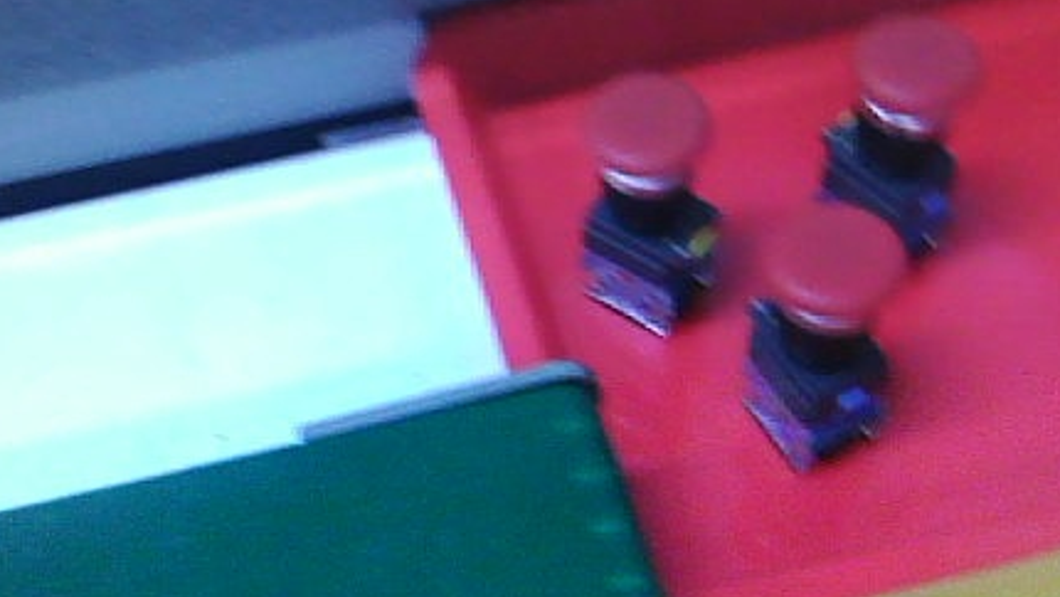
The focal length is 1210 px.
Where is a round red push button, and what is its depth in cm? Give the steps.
Position in the image: (834, 260)
Opposite edges: (793, 316), (869, 213)
Apparent size = √((869 − 793)² + (316 − 213)²) = 128 px
Actual size ≈ 3.5 cm
Distance = focal length × actual size ÷ apparent size = 1210 × 3.5 ÷ 128 = 33.1 cm
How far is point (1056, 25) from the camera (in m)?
0.471
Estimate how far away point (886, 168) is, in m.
0.379
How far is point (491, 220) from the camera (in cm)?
39.9
